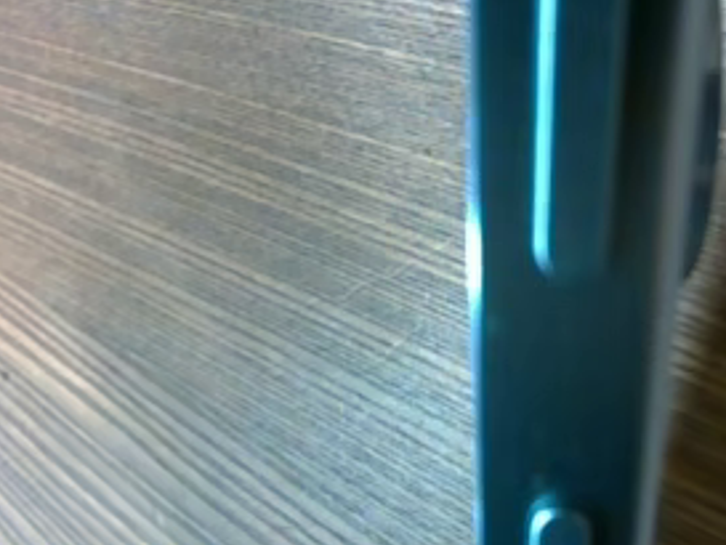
Input: Please report the distance between the lens and the spot at pixel (25, 166).
Output: It's 9.9 in away.
Input: In this picture, how far from the camera is the spot at pixel (253, 543)?
Output: Estimated at 8.2 in.
Input: Compared with the spot at pixel (49, 150), is the spot at pixel (440, 49) closer to the camera? Return a boolean.
Output: True
Input: which one closer to camera, the spot at pixel (559, 86) or the spot at pixel (200, 128)?
Output: Looks like the spot at pixel (559, 86).
Input: Does the gap between the lens and the spot at pixel (434, 78) exceed 12 in? Return a boolean.
Output: False
Input: distance from the spot at pixel (49, 150) to the spot at pixel (440, 49)?
Output: Close to 5.4 in.
